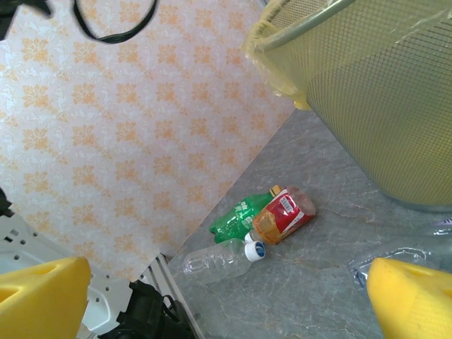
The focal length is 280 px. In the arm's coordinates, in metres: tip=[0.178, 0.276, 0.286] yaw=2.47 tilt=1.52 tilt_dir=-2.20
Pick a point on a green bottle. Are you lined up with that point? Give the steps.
Green bottle: at (236, 224)
Where the gripper would land if it went straight down: below the picture
Gap right in the picture ~ -0.166 m
Gap up in the picture ~ 0.334 m
Picture right, in the arm's axes = (cos(yaw), sin(yaw)) = (cos(2.47), sin(2.47)) = (-0.783, 0.622)
Picture up, in the arm's axes = (-sin(yaw), cos(yaw)) = (-0.622, -0.783)
Move = gap right * picture right + gap up * picture up = -0.166 * (-0.783, 0.622) + 0.334 * (-0.622, -0.783) = (-0.078, -0.365) m
Target = tip + move = (0.178, 0.276) + (-0.078, -0.365) = (0.100, -0.089) m
Distance to move = sqrt((-0.078)**2 + (-0.365)**2) = 0.373 m
Lined up (within 0.02 m)? 0.373 >= 0.02, so no
